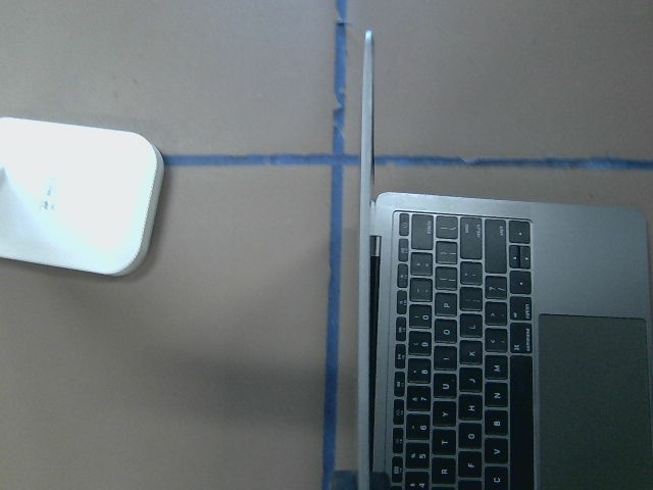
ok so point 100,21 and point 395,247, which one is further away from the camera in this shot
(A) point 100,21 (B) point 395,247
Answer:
(A) point 100,21
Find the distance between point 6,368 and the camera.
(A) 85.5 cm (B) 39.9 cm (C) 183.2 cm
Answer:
(B) 39.9 cm
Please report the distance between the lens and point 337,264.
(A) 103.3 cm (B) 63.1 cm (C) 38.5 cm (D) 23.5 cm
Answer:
(C) 38.5 cm
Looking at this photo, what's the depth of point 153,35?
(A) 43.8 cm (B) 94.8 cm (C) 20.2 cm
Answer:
(A) 43.8 cm
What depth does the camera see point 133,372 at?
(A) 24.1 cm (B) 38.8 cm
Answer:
(B) 38.8 cm
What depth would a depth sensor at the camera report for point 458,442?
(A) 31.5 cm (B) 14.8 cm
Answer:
(A) 31.5 cm
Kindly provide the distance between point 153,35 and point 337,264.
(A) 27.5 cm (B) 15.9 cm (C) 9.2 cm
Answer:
(A) 27.5 cm
